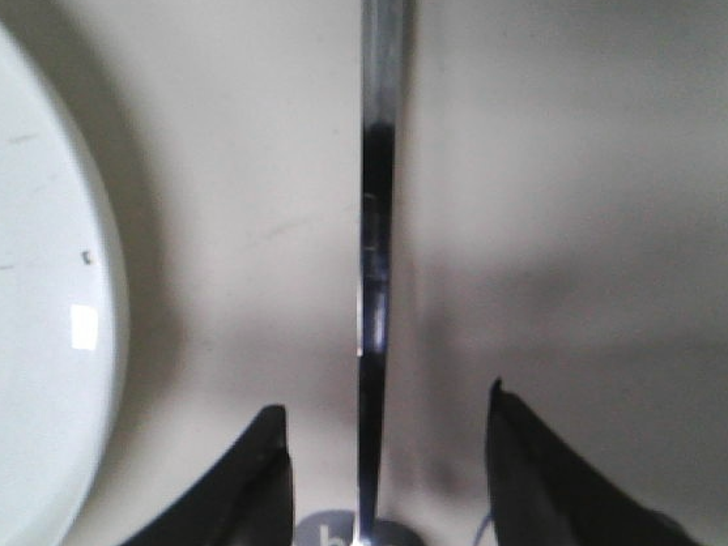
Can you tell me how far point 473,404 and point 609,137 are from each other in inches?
2.47

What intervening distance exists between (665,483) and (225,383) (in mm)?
99

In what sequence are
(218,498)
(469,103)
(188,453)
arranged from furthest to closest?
(188,453)
(469,103)
(218,498)

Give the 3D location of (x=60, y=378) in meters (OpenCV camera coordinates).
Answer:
(-0.072, 0.025, 0.155)

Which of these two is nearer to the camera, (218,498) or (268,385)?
(218,498)

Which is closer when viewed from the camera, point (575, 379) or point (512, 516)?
point (512, 516)

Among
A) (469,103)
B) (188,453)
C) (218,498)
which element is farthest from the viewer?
(188,453)

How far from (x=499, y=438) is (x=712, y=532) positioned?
0.07 metres

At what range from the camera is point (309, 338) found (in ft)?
0.48

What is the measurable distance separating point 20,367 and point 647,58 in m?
0.15

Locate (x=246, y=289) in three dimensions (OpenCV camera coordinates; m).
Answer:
(-0.027, 0.004, 0.147)

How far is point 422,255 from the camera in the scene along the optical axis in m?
0.14

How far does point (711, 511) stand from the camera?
13.6 centimetres

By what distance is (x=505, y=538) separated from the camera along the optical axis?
9.9cm

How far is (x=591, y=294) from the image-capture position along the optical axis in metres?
0.13

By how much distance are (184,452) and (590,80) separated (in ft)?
0.40

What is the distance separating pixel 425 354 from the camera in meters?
0.14

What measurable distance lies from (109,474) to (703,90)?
0.16 meters

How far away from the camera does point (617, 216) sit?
0.13m

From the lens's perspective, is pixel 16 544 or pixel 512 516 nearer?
pixel 512 516

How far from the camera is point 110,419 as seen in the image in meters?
0.15

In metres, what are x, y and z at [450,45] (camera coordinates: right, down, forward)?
(0.018, -0.047, 0.132)

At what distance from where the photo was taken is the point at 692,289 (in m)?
0.13
